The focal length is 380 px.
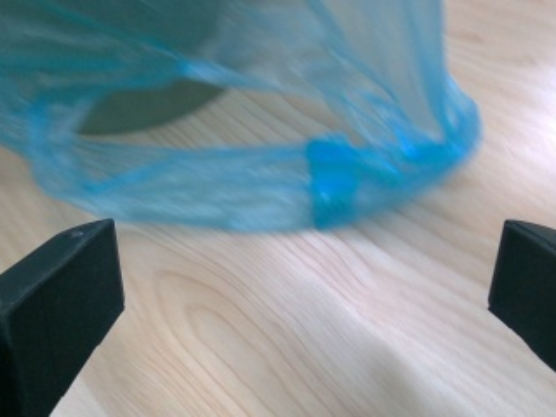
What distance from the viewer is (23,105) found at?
218 mm

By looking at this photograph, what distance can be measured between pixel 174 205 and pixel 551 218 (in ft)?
0.565

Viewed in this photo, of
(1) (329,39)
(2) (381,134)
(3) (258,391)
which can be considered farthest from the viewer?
(1) (329,39)

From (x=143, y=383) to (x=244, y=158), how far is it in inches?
4.33

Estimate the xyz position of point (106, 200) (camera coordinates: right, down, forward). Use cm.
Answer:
(-8.3, -0.4, 18.2)

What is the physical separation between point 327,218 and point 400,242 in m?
0.034

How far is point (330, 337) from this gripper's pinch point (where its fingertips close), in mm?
57

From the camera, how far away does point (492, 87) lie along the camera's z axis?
211 millimetres

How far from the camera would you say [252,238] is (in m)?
0.172

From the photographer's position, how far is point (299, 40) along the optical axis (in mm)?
240

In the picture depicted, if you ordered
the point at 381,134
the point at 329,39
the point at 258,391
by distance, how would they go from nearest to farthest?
the point at 258,391, the point at 381,134, the point at 329,39

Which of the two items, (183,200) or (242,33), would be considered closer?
(183,200)

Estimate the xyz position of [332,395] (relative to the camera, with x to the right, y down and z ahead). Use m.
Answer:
(0.020, 0.069, 0.138)

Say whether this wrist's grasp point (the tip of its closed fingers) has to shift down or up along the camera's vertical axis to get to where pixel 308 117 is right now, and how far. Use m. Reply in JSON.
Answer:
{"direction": "up", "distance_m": 0.059}

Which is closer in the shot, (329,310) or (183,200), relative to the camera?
(329,310)

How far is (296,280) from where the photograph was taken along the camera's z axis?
0.528 feet

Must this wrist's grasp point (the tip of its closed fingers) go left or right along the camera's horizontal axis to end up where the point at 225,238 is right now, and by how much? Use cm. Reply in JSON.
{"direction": "left", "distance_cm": 3.1}

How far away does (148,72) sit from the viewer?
22.8 centimetres

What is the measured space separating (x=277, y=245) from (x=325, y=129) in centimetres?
7.2

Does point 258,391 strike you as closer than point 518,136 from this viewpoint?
Yes

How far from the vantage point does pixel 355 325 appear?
0.150 meters

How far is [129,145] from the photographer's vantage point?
199 millimetres

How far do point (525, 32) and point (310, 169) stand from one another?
0.171m

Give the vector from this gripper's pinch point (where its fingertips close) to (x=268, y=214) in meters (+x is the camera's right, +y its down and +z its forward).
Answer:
(-0.012, -0.006, 0.063)

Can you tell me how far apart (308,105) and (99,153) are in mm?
116

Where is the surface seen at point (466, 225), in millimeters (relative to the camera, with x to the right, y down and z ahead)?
(85, 7, 170)

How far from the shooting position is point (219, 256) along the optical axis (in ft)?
0.550
